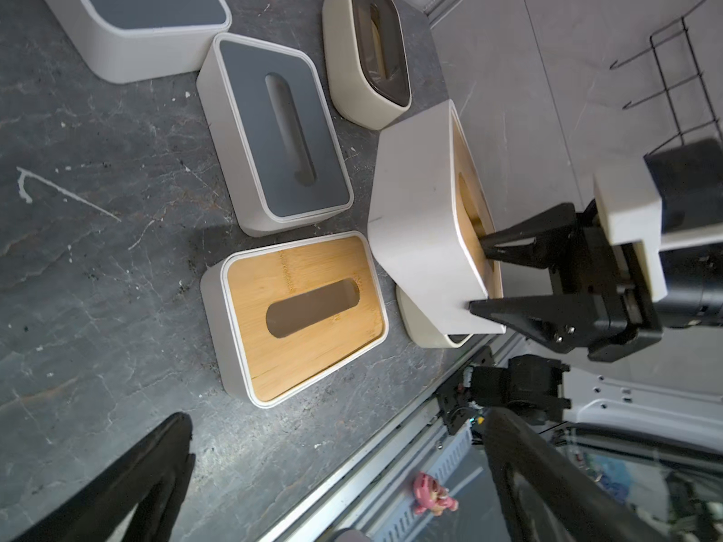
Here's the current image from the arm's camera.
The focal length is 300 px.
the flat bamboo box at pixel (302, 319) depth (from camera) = 280 mm
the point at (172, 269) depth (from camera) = 261 mm
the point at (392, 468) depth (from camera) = 410 mm
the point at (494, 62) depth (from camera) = 721 mm
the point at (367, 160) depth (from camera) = 472 mm
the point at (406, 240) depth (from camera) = 192 mm
